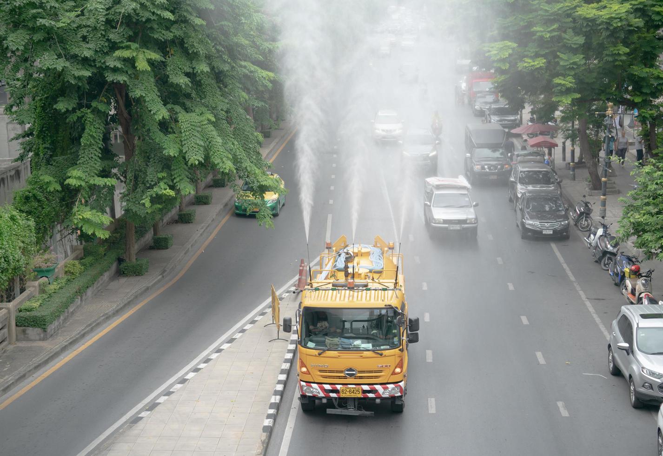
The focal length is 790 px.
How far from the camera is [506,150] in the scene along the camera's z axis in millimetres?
45594

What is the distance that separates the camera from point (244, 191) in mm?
30391

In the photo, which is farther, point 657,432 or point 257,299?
point 257,299

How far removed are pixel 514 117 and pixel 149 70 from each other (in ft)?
116

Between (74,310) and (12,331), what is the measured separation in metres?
2.83

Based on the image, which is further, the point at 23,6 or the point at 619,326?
the point at 23,6

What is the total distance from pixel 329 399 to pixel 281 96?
132 feet

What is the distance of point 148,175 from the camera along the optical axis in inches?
1067

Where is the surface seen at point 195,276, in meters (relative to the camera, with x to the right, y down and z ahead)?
(-5.30, 1.88, 30.70)

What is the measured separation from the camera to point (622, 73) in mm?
34969

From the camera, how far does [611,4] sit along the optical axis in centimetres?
3325

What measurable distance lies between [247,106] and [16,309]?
2653 cm

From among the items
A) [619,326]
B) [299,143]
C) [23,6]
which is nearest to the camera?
[619,326]

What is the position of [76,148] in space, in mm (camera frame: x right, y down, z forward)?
(-8805, -2758, 27250)

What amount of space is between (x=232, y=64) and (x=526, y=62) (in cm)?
1333

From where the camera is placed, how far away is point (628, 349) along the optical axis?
19.1 m

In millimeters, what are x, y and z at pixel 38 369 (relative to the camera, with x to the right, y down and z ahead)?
(-8121, 3915, 21859)

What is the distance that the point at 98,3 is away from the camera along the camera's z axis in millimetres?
25375

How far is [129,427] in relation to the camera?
59.3ft

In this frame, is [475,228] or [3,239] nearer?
[3,239]

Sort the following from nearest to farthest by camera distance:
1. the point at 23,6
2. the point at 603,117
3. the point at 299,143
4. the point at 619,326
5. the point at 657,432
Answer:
the point at 657,432 → the point at 619,326 → the point at 23,6 → the point at 603,117 → the point at 299,143

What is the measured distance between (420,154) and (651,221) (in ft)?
69.7

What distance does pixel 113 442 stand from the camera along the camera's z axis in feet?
56.8
